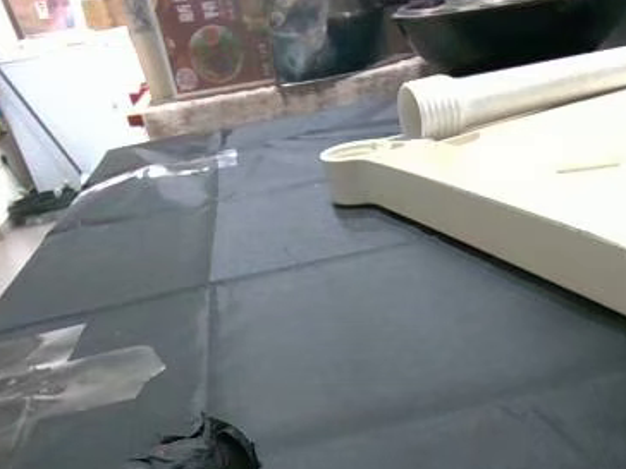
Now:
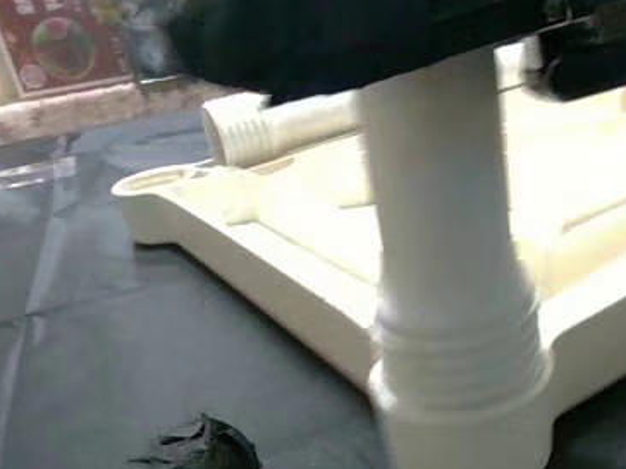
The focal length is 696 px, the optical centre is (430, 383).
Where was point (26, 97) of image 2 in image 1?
[179, 97]
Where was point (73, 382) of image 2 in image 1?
[261, 340]
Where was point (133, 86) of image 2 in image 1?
[274, 89]
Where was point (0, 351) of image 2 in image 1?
[192, 312]
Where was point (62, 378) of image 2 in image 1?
[252, 337]
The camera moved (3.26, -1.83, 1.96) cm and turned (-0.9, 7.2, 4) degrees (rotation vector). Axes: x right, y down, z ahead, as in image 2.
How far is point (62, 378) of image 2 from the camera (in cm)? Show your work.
In image 1: (252, 337)
Lens distortion: small
Corrected for the turn = (252, 337) rotated by (0.9, -7.2, -4) degrees = (152, 340)
Parallax in x = 152 - 62 = 90 px
Pixels from centre = 152 - 430 = -278 px
Depth = (focal length * move right - pixels from centre * move ahead) / parallax = (696 * 3.26 - (-278) * 1.96) / 90 = (2268.96 - (-544.88)) / 90 = 2813.84 / 90 = 31.3 cm
